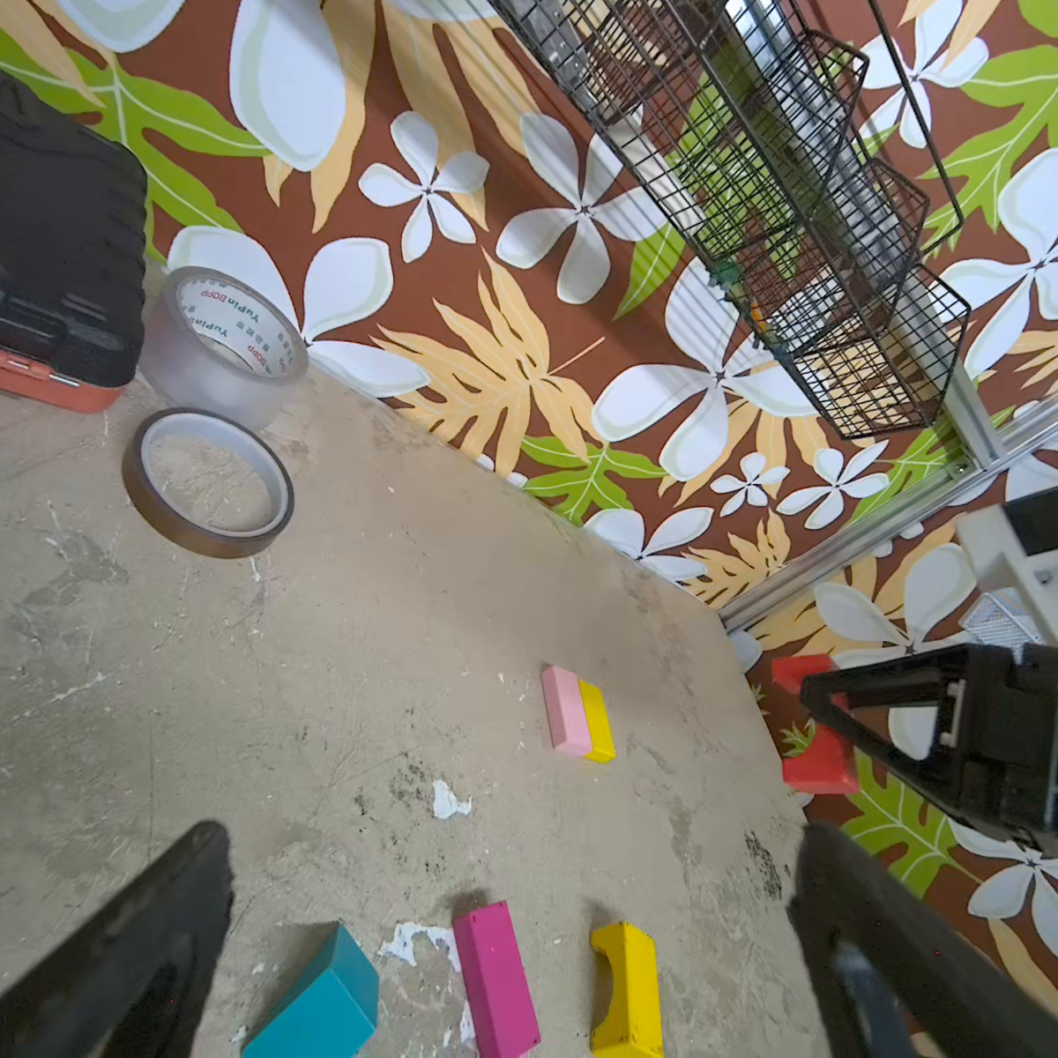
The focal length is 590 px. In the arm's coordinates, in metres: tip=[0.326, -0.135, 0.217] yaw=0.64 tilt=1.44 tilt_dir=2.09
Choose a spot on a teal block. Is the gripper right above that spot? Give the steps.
Teal block: pixel (320, 1023)
Where the gripper would land: below the image
Error right in the image ~ 0.072 m
Error up in the image ~ 0.030 m
Image right, in the arm's axes = (cos(yaw), sin(yaw)) = (cos(0.64), sin(0.64)) = (0.802, 0.597)
Image up, in the arm's axes = (-sin(yaw), cos(yaw)) = (-0.597, 0.802)
Move = error right * image right + error up * image up = 0.072 * (0.802, 0.597) + 0.030 * (-0.597, 0.802) = (0.040, 0.067) m
New position = tip + move = (0.326, -0.135) + (0.040, 0.067) = (0.366, -0.068) m
Length of the move = sqrt(0.040**2 + 0.067**2) = 0.078 m
Lined up (within 0.02 m)? 0.078 >= 0.02, so no
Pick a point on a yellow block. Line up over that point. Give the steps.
Yellow block: pixel (602, 740)
Where the gripper would land: below the image
Error right in the image ~ 0.269 m
Error up in the image ~ 0.236 m
Image right, in the arm's axes = (cos(yaw), sin(yaw)) = (cos(0.64), sin(0.64)) = (0.802, 0.597)
Image up, in the arm's axes = (-sin(yaw), cos(yaw)) = (-0.597, 0.802)
Move = error right * image right + error up * image up = 0.269 * (0.802, 0.597) + 0.236 * (-0.597, 0.802) = (0.075, 0.350) m
New position = tip + move = (0.326, -0.135) + (0.075, 0.350) = (0.401, 0.215) m
Length of the move = sqrt(0.075**2 + 0.350**2) = 0.358 m
Lined up already (within 0.02 m)? 0.358 >= 0.02, so no
